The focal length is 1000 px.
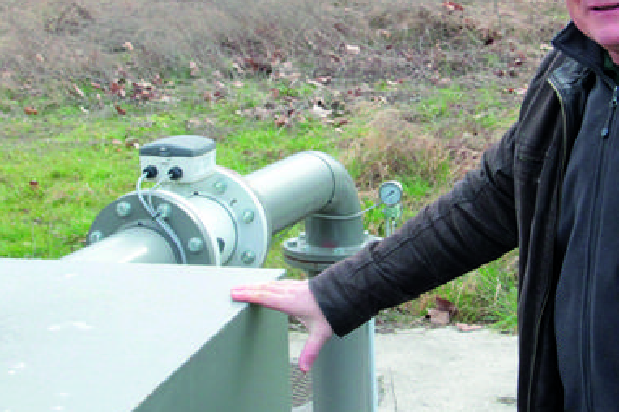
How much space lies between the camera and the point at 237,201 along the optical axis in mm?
2447

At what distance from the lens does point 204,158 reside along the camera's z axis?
2429 mm

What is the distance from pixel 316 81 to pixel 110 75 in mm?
2191

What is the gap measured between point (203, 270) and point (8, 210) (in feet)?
17.1

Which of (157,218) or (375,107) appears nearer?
(157,218)

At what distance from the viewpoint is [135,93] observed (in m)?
9.99

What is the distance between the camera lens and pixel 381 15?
11.5 metres

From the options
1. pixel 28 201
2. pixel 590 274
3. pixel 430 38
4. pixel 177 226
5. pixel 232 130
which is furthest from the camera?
pixel 430 38

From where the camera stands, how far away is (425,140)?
6719 mm

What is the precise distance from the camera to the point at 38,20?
521 inches

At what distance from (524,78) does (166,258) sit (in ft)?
25.1

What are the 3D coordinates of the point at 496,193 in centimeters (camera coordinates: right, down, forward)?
(38, -3, 205)

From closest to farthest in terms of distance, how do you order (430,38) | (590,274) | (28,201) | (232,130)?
(590,274)
(28,201)
(232,130)
(430,38)

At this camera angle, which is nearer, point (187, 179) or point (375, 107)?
point (187, 179)

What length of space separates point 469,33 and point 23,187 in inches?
217

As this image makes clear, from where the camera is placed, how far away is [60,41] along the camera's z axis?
11.5 meters

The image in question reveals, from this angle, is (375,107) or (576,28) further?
(375,107)

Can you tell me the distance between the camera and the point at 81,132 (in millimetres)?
8657

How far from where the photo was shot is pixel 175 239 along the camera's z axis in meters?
2.31

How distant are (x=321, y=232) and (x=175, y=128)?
212 inches

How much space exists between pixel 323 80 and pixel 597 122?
8.33 metres

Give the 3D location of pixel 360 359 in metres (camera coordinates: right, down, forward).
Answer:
(0.17, 0.51, 3.38)

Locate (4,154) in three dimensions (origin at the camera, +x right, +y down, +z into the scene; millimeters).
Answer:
(-2408, -406, 8036)
